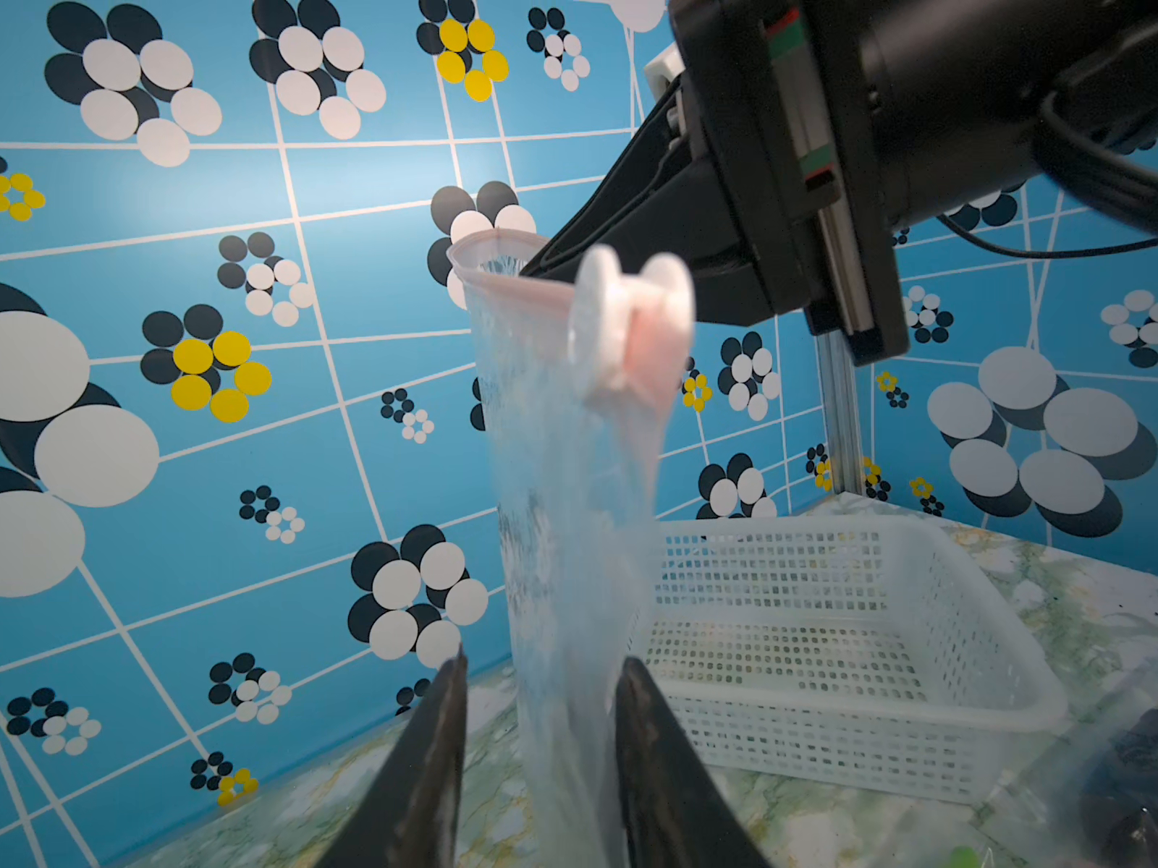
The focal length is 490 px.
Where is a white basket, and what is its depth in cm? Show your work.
Pixel: (835, 649)
Opposite edges: (830, 782), (872, 517)
Size in pixels = sqrt((872 - 830)^2 + (782 - 517)^2) = 268 px
True size: about 26.3 cm
Depth = focal length * true size / size in pixels = 490 * 26.3 / 268 = 48.1 cm
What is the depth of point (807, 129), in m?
0.097
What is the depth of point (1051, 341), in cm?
59.9
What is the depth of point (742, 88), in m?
0.094
